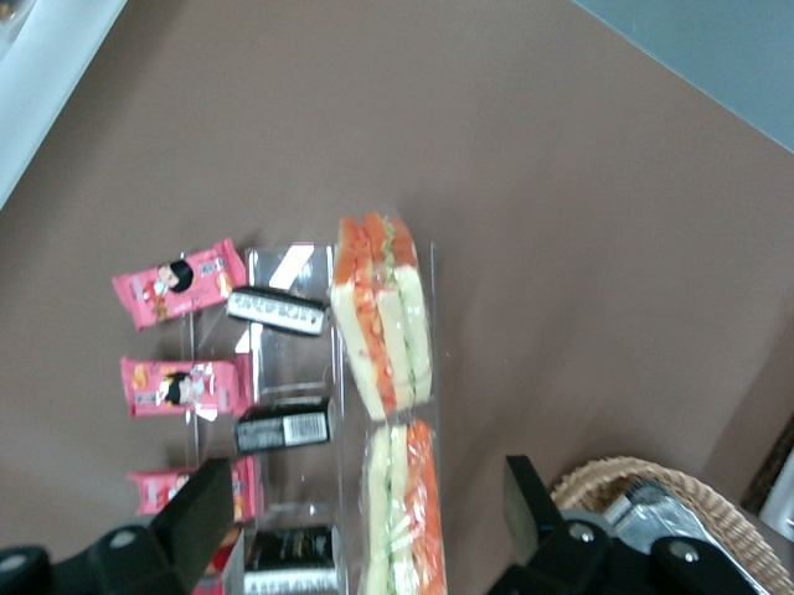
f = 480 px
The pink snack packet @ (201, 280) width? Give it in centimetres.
4.9 cm

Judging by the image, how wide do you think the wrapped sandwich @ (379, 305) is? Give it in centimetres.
5.2 cm

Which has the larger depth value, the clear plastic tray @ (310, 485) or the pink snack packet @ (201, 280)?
the clear plastic tray

